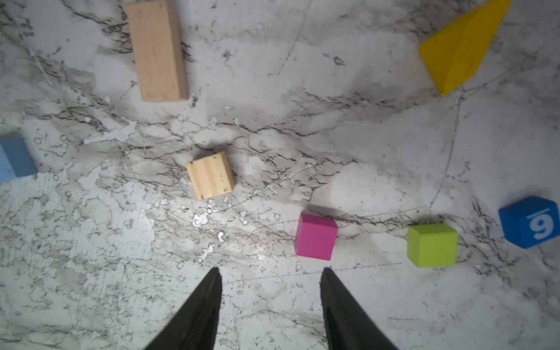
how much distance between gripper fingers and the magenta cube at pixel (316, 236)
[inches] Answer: Estimated at 2.9 inches.
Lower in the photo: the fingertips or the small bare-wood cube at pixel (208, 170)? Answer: In the photo, the fingertips appear lower than the small bare-wood cube at pixel (208, 170).
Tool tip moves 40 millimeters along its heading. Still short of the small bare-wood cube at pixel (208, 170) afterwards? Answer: Yes.
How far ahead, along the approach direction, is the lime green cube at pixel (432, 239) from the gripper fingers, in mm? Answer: Looks like 55 millimeters.
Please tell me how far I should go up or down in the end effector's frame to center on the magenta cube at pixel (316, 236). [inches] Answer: Go 1.2 inches down.
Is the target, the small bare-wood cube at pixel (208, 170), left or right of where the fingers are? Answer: Pretty sure it's left.
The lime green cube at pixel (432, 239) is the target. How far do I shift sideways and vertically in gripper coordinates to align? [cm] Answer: It's 13.2 centimeters right and 3.2 centimeters down.
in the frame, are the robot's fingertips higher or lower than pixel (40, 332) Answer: In the frame, the robot's fingertips appear higher than pixel (40, 332).
